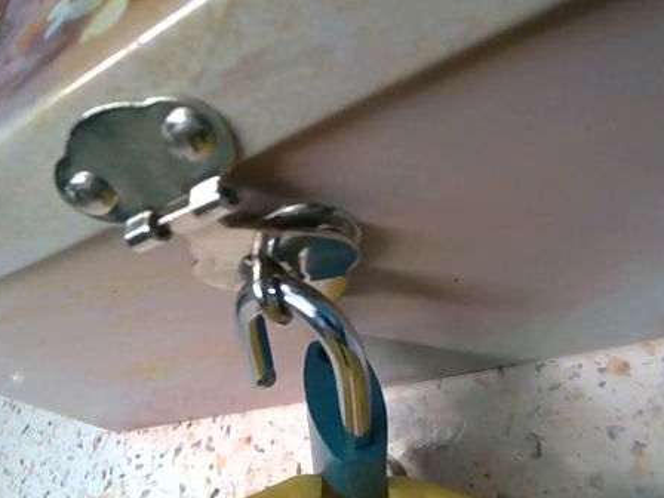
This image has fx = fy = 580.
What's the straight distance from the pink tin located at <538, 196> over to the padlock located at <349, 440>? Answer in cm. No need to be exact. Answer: 4
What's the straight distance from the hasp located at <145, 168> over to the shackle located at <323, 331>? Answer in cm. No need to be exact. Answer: 3
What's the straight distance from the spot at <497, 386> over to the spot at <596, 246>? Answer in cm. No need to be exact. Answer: 4
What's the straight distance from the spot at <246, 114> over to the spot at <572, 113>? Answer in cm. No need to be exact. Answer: 3
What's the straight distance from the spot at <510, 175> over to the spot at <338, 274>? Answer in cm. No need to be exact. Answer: 2
